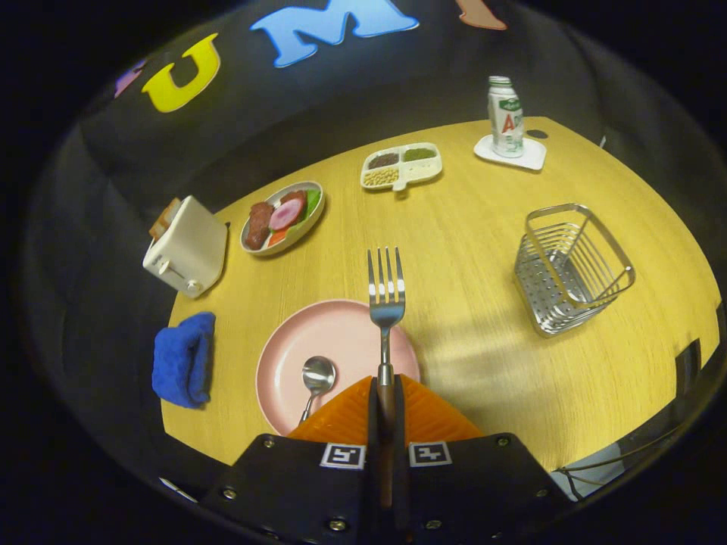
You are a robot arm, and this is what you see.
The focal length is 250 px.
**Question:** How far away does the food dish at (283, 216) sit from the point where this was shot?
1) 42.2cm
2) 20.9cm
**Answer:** 1

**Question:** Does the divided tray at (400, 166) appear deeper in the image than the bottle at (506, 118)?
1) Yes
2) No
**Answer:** 1

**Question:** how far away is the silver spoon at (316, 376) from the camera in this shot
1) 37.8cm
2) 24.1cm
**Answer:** 2

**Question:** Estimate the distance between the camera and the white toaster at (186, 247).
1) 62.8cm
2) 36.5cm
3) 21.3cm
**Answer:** 2

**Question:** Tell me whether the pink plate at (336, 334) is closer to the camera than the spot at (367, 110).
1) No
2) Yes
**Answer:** 2

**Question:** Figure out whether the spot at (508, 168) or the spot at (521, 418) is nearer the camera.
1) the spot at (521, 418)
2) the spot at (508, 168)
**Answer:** 1

